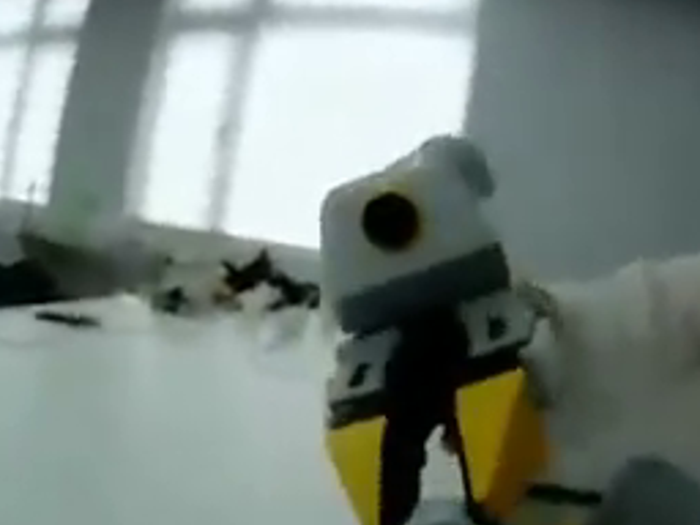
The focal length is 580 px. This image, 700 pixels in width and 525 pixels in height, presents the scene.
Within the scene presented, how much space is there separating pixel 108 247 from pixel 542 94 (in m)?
2.231

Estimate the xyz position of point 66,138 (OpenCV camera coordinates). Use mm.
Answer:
(-1689, -736, 3089)

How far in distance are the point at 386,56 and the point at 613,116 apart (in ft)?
3.453

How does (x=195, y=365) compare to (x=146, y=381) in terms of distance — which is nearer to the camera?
(x=146, y=381)

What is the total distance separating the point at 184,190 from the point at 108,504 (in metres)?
2.484

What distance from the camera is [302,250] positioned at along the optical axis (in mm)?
2686

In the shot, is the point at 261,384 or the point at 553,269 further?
the point at 553,269

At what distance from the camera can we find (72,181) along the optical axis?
3078 millimetres

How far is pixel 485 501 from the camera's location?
122 millimetres

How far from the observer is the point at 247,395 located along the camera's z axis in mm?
995

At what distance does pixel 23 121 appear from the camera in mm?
3202

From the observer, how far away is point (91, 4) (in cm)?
305.1

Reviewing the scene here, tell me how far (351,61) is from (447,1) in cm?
52.5

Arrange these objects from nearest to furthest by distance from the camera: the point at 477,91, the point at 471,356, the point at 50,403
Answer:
the point at 471,356, the point at 50,403, the point at 477,91

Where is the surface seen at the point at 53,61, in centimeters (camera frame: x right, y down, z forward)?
(-188.4, -124.7, 313.3)

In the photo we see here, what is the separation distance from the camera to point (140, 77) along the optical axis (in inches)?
115.70

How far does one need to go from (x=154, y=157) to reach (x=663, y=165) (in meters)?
2.468

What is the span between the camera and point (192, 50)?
284.6 cm

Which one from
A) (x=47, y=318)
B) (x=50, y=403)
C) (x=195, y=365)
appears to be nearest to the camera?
(x=50, y=403)

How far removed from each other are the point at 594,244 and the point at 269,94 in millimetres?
1663

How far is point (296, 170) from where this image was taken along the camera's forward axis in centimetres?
269.3

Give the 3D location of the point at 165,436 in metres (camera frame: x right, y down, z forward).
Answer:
(-0.260, 0.234, 0.749)

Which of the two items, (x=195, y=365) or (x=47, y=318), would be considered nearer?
(x=195, y=365)
